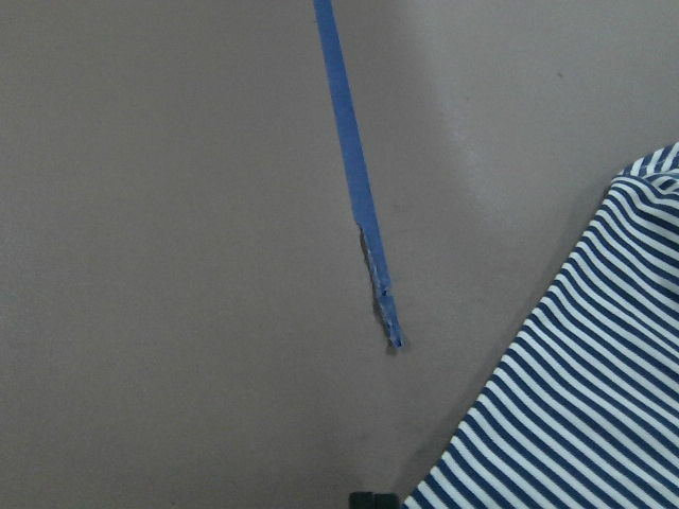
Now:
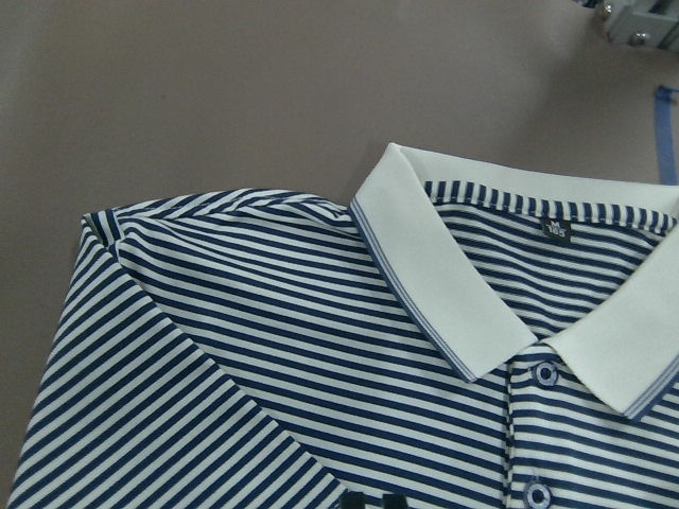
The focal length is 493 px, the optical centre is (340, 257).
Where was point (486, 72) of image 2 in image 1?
out of view
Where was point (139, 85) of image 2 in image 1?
[540, 52]
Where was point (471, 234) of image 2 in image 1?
out of view
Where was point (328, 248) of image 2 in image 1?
out of view
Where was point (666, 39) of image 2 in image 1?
out of view
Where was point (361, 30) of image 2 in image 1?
out of view
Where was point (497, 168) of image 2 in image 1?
out of view
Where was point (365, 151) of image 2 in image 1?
out of view
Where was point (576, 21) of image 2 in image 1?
out of view
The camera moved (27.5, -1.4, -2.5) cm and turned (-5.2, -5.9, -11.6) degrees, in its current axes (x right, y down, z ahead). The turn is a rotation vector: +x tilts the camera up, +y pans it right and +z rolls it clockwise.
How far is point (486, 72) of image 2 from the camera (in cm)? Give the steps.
Same point in image 1: out of view, so can't triangulate
Estimated depth ≈ 29.1 cm
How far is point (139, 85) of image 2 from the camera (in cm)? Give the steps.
Same point in image 1: (540, 52)
Lens distortion: small
With the camera's turn undone = (540, 52) rotated by (5.2, 5.9, 11.6) degrees = (658, 40)
Parallax in x = 658 − 139 = 519 px
Pixels from centre = 658 − 340 = 318 px
Depth = (focal length × move right − pixels from centre × move ahead) / parallax = (493 × 27.5 − 318 × (-2.5)) / 519 = (13557.5 − (-795)) / 519 = 14352.5 / 519 = 27.7 cm
